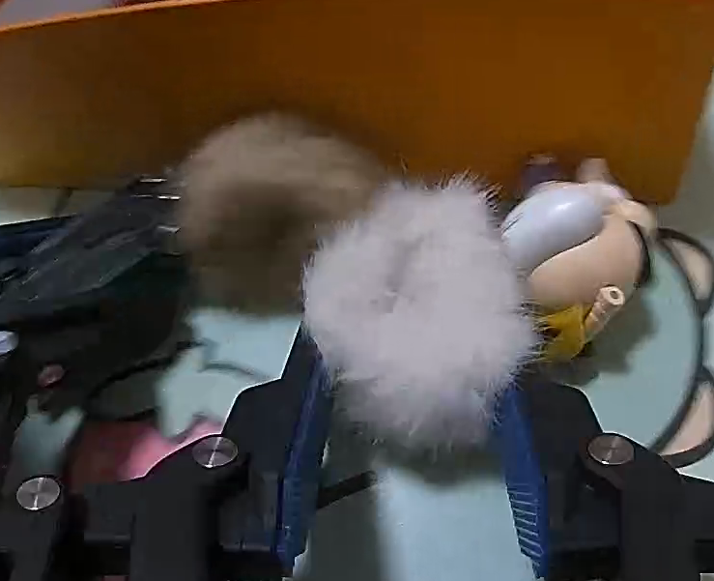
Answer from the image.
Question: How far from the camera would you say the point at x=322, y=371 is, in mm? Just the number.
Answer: 108

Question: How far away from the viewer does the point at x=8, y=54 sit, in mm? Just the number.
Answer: 140

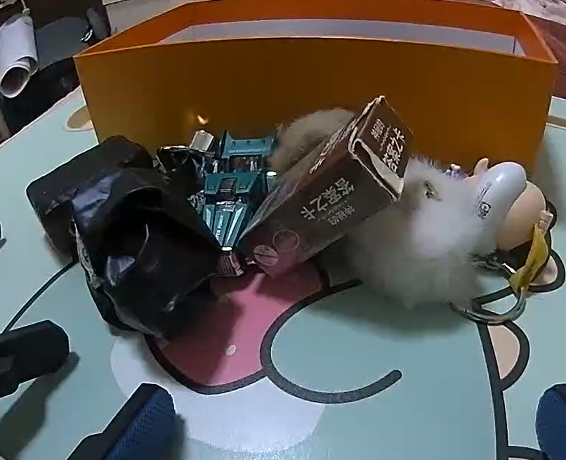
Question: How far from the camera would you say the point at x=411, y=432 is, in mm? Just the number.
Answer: 116

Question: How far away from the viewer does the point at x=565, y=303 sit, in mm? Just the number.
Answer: 142

